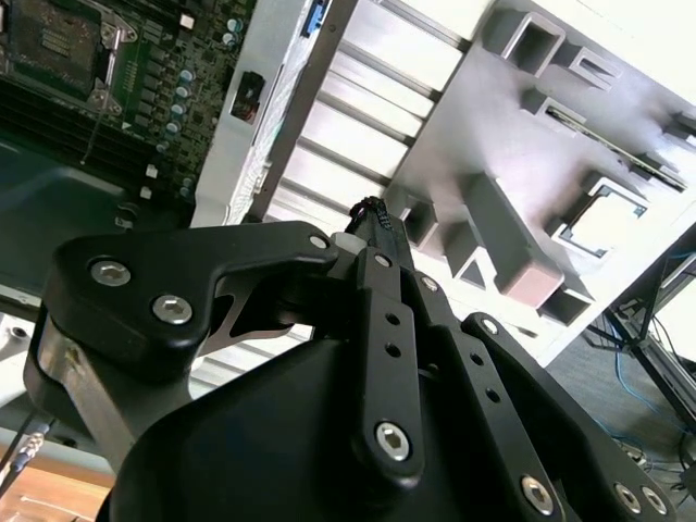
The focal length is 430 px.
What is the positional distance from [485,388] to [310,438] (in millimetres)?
39

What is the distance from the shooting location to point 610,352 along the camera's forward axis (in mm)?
1572

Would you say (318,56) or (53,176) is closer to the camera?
(318,56)

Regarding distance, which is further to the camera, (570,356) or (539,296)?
(570,356)

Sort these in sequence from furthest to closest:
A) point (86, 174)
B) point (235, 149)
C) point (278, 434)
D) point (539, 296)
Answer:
point (86, 174)
point (539, 296)
point (235, 149)
point (278, 434)

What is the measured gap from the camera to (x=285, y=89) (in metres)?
0.226

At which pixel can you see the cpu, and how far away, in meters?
(604, 223), 0.361 meters

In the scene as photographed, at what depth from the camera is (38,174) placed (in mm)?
328

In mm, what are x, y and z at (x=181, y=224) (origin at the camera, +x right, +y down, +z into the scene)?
(-137, -27, 356)

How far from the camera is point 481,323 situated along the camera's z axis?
119 mm

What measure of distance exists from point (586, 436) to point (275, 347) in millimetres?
406

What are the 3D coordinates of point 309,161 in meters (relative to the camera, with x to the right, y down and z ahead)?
(-0.031, -0.081, 0.362)

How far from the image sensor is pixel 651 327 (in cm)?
132.0

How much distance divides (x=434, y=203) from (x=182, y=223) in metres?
0.214

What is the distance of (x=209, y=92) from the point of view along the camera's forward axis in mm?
316

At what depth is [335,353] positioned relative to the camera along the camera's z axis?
8.8 cm

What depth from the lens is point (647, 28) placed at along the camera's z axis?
0.981 ft

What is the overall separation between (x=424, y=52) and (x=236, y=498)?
326mm
